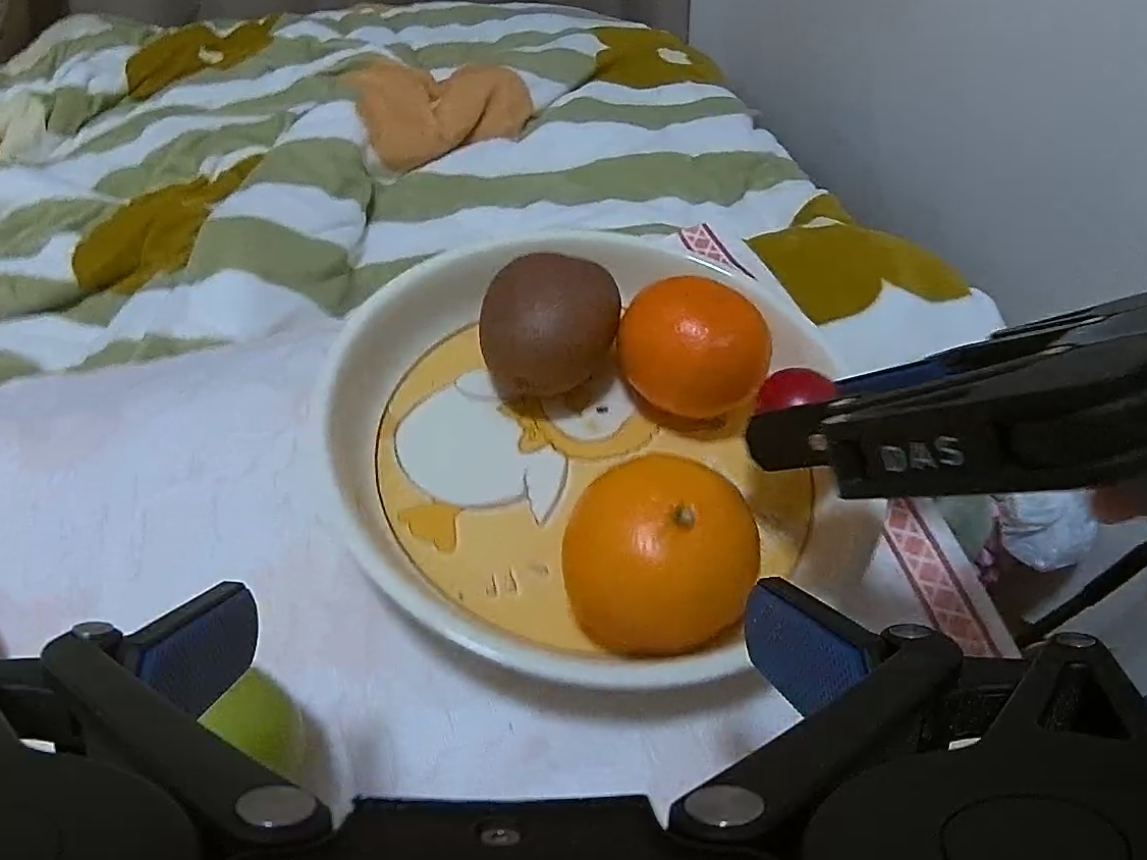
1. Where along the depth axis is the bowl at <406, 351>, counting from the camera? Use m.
Close to 0.295 m.
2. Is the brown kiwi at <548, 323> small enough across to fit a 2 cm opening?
No.
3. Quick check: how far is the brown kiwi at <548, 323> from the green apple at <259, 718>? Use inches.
I'd say 6.6 in.
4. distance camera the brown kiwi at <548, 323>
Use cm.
About 27.3 cm from the camera.
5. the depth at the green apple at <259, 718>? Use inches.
Estimated at 6.7 in.
